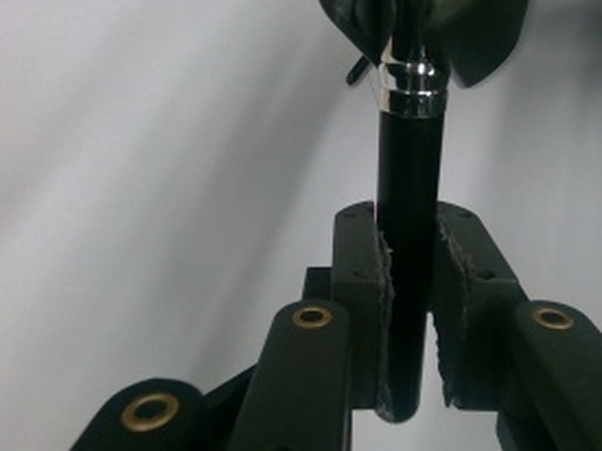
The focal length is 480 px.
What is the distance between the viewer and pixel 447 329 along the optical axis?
0.082 metres

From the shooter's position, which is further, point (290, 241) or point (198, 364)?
point (290, 241)

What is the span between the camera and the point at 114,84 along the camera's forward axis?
0.244m

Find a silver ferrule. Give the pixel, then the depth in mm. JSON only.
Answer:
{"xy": [412, 86], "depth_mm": 74}

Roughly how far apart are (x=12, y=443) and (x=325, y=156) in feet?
0.523

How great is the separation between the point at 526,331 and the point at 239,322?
0.140m

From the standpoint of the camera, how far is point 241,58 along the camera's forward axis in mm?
250

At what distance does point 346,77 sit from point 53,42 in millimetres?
150

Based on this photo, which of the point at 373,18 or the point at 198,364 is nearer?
the point at 373,18

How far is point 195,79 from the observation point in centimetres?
24.4

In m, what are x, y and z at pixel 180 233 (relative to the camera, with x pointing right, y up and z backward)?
(-0.050, -0.003, -0.208)

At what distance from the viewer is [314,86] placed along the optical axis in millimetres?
241

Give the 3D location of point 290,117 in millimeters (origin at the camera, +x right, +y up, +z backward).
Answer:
(-5, 53, -233)

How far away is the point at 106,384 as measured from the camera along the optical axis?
0.183 meters

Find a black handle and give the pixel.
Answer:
(408, 189)

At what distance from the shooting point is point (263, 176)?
0.219 meters

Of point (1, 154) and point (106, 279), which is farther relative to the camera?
point (1, 154)

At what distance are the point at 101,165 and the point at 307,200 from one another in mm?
93

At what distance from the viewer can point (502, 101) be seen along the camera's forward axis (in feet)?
0.773
